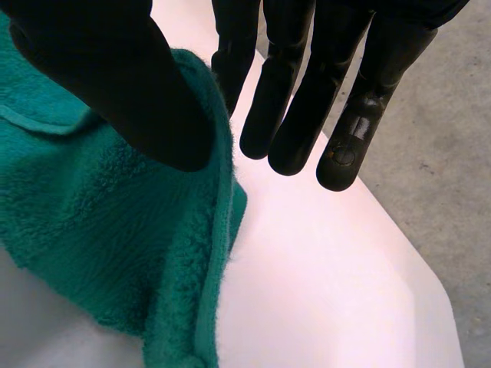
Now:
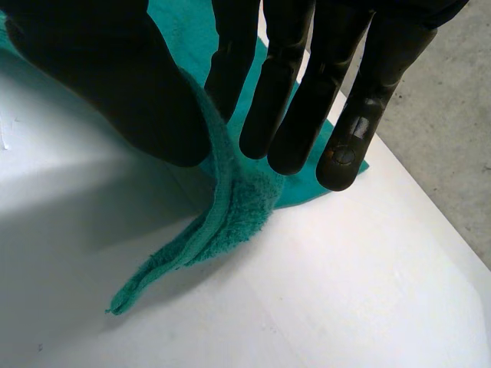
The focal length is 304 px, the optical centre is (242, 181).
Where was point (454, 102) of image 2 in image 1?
[394, 99]
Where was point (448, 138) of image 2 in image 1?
[389, 135]
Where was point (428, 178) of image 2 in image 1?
[371, 174]
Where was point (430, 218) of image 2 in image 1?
[370, 216]
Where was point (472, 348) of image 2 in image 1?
[399, 354]
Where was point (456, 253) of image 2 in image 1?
[394, 251]
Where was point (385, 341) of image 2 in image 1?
out of view
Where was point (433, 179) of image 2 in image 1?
[375, 176]
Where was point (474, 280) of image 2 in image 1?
[409, 277]
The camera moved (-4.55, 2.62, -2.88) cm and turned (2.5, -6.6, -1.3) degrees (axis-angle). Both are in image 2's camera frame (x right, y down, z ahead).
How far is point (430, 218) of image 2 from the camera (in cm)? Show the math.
Same point in image 1: (370, 216)
Lens distortion: small
With the camera's turn undone = (370, 216) rotated by (-2.5, 6.6, 1.3) degrees = (413, 235)
Parallax in x = 413 - 430 = -17 px
Pixels from centre = 413 - 242 = 171 px
Depth = (focal length * move right - pixels from centre * move ahead) / parallax = (304 * (-4.55) - 171 * (-2.88)) / (-17) = (-1383.2 - (-492.48)) / (-17) = -890.72 / (-17) = 52.4 cm
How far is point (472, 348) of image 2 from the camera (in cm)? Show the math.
Same point in image 1: (399, 354)
Lens distortion: small
With the camera's turn undone = (399, 354) rotated by (-2.5, 6.6, 1.3) degrees = (447, 390)
Parallax in y = 390 - 348 = 42 px
Pixels from centre = 390 - 181 = 209 px
Depth = (focal length * move down - pixels from centre * move ahead) / parallax = (304 * 2.62 - 209 * (-2.88)) / 42 = (796.48 - (-601.92)) / 42 = 1398.4 / 42 = 33.3 cm
